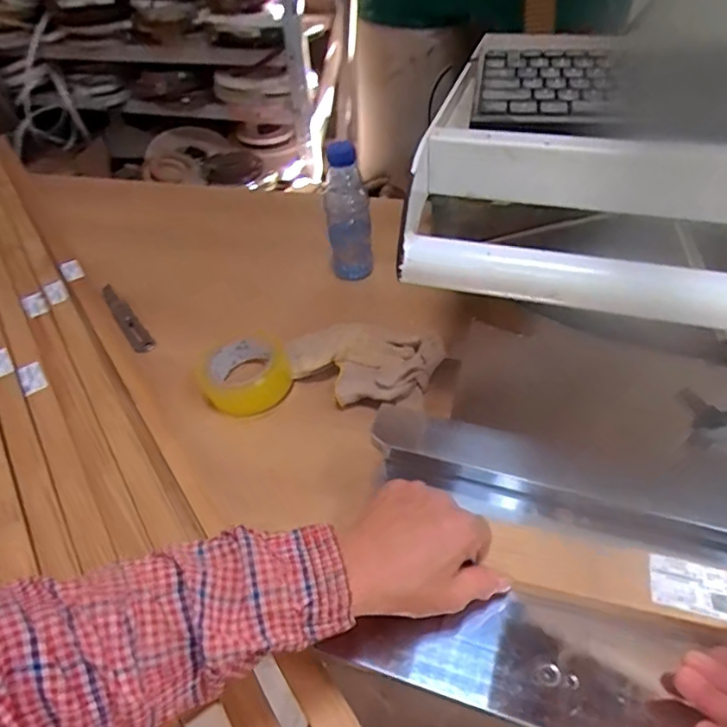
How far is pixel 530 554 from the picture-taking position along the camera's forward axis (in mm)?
455

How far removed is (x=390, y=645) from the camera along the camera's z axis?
441 mm

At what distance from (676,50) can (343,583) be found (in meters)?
0.50

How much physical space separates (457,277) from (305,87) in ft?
7.43

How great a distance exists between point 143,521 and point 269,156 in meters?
2.11

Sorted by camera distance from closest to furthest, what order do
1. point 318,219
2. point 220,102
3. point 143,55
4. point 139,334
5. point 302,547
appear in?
point 302,547 < point 139,334 < point 318,219 < point 143,55 < point 220,102

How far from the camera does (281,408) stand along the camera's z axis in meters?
0.69

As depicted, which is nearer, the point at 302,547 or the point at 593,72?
the point at 302,547

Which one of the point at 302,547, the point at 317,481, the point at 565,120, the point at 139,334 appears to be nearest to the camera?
the point at 302,547

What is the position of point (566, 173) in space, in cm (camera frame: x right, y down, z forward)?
(15.3, -14.3, 41.5)

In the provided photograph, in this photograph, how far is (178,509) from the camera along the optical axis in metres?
0.81

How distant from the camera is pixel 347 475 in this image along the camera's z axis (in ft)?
2.05

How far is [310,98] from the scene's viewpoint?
2.48 metres

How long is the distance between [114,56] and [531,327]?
71.33 inches

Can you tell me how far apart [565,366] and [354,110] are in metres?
1.41

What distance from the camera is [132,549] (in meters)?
0.86

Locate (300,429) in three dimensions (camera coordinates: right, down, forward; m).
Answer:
(-0.079, 0.082, 0.685)

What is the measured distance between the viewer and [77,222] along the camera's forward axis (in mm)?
1075

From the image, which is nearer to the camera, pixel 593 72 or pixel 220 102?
pixel 593 72

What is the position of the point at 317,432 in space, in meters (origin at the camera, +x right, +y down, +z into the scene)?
(-0.057, 0.084, 0.680)

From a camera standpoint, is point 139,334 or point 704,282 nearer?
point 704,282

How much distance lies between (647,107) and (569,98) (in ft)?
0.20

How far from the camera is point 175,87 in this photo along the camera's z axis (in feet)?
7.26
